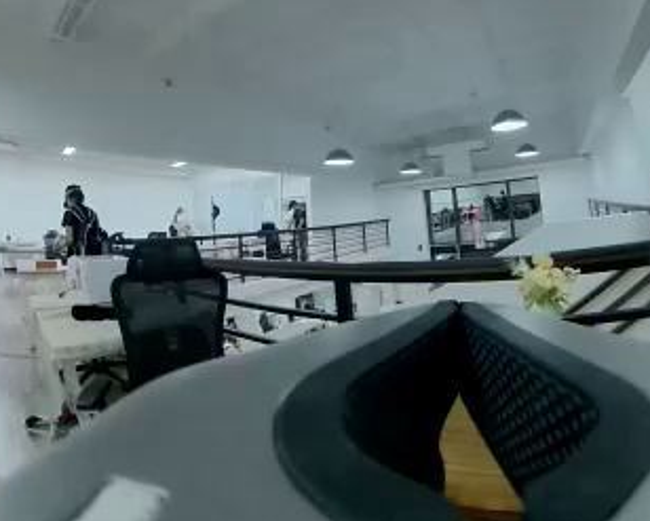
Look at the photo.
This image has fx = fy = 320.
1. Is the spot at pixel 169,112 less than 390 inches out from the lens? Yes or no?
Yes.
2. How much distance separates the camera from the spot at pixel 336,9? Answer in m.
2.874 metres.
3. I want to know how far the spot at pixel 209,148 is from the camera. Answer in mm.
4696 millimetres.
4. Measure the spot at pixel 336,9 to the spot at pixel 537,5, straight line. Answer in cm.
233.3 centimetres.
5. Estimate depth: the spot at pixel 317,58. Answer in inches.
153.2 inches.
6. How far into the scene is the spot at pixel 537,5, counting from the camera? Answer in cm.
213.6 centimetres.
